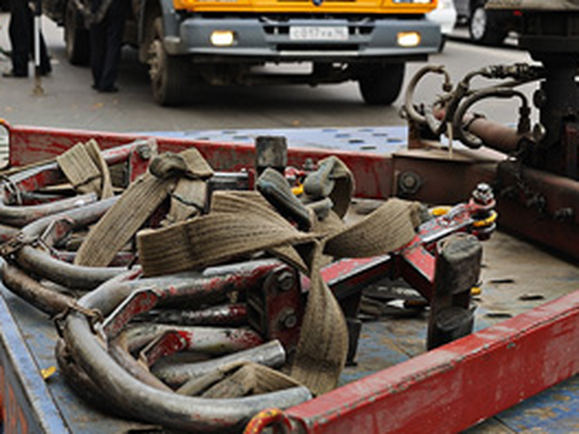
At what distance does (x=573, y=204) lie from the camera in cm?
361

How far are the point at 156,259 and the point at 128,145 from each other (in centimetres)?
148

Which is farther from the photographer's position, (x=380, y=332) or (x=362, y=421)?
(x=380, y=332)

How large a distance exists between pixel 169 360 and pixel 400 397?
1.80 ft

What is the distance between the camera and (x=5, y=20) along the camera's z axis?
32.1 m

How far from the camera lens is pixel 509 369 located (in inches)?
93.4

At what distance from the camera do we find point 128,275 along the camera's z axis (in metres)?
2.74

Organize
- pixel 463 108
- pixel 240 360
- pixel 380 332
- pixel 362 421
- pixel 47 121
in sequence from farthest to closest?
pixel 47 121 > pixel 463 108 > pixel 380 332 > pixel 240 360 > pixel 362 421

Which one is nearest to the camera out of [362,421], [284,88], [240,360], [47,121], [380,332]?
[362,421]

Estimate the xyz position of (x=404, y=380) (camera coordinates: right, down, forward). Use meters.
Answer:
(0.17, 0.24, 2.12)

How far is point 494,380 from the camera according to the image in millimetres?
2331

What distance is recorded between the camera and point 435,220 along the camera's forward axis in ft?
10.6

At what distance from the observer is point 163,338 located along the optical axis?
247cm

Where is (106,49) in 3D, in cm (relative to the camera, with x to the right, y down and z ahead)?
(-208, -191, 1605)

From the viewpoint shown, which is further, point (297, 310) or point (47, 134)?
point (47, 134)

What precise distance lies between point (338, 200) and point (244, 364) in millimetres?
1150

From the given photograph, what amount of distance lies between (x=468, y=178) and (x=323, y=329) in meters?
1.67

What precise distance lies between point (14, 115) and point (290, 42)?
2892 millimetres

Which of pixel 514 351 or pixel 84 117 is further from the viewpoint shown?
pixel 84 117

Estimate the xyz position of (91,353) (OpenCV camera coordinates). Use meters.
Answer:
(-0.31, 0.22, 2.26)

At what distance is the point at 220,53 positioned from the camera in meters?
13.4

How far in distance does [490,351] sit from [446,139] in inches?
86.8

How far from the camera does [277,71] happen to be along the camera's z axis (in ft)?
57.6
